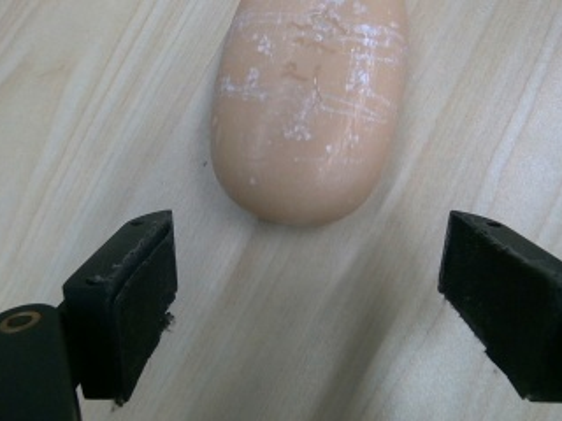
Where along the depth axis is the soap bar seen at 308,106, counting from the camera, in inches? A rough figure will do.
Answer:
Approx. 4 in
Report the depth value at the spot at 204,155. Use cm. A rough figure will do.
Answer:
Approx. 14 cm
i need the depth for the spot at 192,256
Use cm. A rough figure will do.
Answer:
Approx. 13 cm
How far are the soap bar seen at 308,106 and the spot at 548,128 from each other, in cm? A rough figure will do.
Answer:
Approx. 9 cm
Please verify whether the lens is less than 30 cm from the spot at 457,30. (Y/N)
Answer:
Y
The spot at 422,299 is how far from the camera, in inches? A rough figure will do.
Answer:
Approx. 5 in
